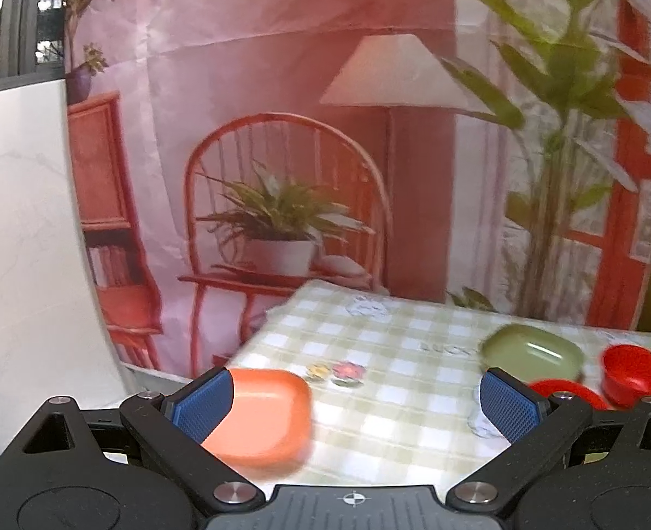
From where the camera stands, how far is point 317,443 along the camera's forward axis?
1.404 ft

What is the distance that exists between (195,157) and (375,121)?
37.3cm

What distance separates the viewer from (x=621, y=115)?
1.604ft

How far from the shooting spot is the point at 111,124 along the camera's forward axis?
2.631ft

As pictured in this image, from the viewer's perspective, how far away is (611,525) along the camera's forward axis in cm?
3.8

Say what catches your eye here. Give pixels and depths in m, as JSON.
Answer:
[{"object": "orange plate", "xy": [264, 417], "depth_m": 0.457}, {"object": "printed backdrop", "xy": [308, 124], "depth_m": 0.708}, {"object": "green plate", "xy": [529, 354], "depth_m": 0.538}]

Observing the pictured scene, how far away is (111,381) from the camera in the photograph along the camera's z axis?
1105 millimetres

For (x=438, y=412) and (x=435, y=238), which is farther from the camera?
(x=435, y=238)

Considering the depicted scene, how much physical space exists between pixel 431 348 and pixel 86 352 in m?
1.01

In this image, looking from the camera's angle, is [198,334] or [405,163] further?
[198,334]

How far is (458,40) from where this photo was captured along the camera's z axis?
574 millimetres

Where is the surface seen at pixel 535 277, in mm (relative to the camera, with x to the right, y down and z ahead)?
(394, 25, 676)

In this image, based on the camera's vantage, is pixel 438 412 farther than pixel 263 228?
No

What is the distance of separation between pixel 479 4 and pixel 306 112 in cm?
37.1

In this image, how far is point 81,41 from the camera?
2.451ft

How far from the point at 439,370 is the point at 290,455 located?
0.865 ft

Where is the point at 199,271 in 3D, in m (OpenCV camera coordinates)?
(-0.284, 0.016, 0.870)

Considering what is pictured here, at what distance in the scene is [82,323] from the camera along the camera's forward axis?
102.4 centimetres
